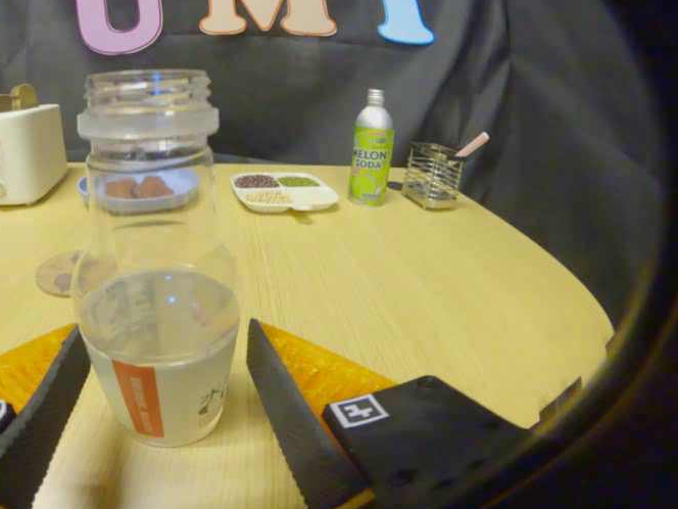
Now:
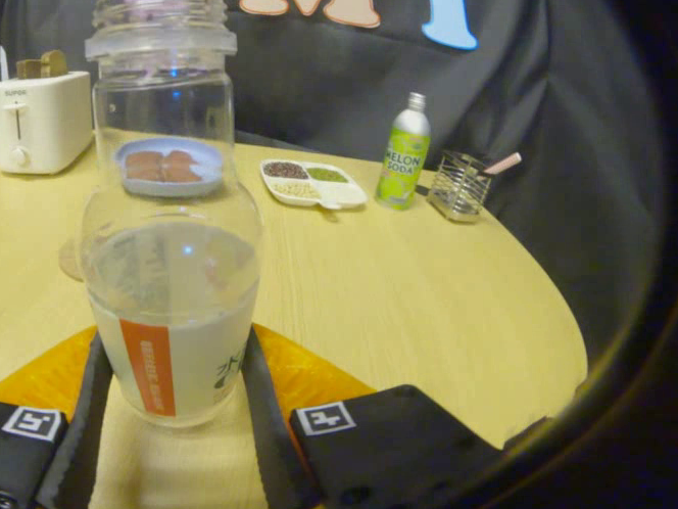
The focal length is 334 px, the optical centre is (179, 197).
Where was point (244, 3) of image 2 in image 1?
[204, 25]
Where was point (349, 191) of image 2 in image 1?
[321, 194]
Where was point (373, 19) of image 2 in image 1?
[329, 27]
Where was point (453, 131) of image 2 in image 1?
[421, 125]
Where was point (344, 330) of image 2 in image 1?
[328, 323]
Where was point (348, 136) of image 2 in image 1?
[316, 143]
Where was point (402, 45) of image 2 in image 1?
[361, 49]
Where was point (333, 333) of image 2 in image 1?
[316, 326]
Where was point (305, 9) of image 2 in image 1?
[263, 25]
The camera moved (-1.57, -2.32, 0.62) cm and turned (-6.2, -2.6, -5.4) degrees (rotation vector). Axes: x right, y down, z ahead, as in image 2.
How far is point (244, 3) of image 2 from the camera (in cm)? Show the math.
In image 1: (204, 25)
Lens distortion: too large to triangulate
Estimated depth ≈ 66.4 cm
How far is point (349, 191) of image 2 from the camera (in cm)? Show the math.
In image 1: (321, 194)
Lens distortion: too large to triangulate
Estimated depth ≈ 44.2 cm
